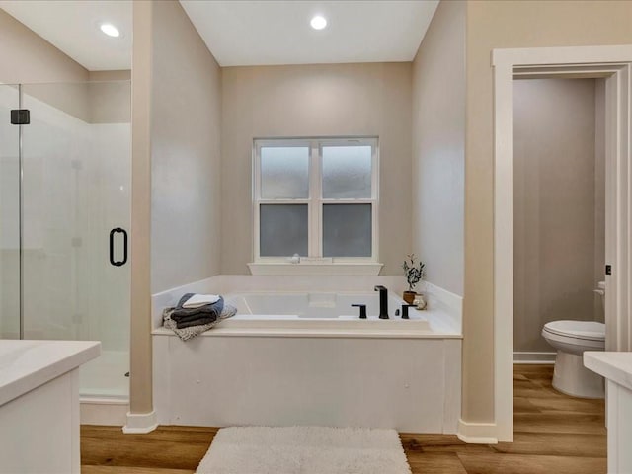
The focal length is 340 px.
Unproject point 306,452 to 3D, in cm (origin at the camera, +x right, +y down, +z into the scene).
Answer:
(-5, 111, 175)

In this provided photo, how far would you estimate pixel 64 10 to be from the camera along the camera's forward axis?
7.67 ft

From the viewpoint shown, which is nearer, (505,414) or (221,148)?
(505,414)

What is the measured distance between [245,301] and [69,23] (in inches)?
97.7

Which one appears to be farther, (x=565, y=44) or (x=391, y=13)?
(x=391, y=13)

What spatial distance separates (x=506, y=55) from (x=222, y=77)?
2375 millimetres

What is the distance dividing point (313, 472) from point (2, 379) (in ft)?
4.61

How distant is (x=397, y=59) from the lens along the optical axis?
3.04 meters

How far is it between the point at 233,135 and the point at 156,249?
5.12ft

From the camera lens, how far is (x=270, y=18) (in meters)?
2.46

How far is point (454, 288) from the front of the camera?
207cm

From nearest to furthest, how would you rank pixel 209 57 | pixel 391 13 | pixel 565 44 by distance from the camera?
pixel 565 44
pixel 391 13
pixel 209 57

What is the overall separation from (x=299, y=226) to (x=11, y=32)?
2570mm

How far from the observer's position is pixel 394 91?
122 inches

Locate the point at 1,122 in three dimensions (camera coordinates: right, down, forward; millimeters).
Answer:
(-2124, -770, 2303)

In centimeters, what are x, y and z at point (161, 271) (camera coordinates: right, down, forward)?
(-95, 21, 210)

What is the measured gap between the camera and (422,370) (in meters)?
1.96

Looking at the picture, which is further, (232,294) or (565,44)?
(232,294)

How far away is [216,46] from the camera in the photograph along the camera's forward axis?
283 centimetres

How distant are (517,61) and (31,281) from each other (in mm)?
3464

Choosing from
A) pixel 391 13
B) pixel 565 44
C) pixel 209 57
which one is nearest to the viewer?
pixel 565 44

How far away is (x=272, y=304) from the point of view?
308 cm

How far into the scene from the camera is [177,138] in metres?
2.31
